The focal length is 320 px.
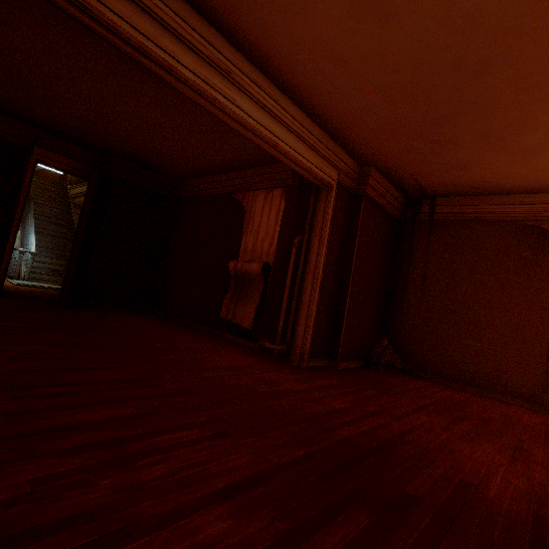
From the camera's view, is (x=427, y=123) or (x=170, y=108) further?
(x=170, y=108)

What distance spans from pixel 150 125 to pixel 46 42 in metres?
2.04

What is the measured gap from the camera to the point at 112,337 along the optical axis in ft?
15.8

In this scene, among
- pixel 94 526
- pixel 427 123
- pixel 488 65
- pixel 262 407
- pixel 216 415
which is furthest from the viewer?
pixel 427 123

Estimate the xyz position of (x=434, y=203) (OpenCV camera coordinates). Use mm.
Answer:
(3476, -1565, 7136)

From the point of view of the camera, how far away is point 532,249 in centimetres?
617

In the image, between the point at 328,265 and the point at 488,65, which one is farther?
the point at 328,265

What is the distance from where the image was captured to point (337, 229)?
19.7 ft

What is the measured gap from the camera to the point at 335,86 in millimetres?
4077

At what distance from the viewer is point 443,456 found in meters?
2.88

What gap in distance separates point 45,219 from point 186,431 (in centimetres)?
1404

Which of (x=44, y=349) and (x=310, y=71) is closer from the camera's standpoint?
(x=44, y=349)

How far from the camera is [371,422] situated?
3366mm

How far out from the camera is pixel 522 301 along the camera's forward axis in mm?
6161

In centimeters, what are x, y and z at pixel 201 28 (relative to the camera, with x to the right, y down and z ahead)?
(-79, -264, 328)

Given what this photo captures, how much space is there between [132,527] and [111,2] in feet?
12.3

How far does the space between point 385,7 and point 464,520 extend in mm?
3977

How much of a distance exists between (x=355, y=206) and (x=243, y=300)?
289 centimetres

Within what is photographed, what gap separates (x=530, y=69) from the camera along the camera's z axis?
337cm

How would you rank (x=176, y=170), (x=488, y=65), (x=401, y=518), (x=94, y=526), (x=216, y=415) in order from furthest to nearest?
(x=176, y=170), (x=488, y=65), (x=216, y=415), (x=401, y=518), (x=94, y=526)

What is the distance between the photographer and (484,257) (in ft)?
21.6

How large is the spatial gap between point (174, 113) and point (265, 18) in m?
2.73

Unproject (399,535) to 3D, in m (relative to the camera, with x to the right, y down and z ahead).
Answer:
(0.62, 1.31, 1.72)
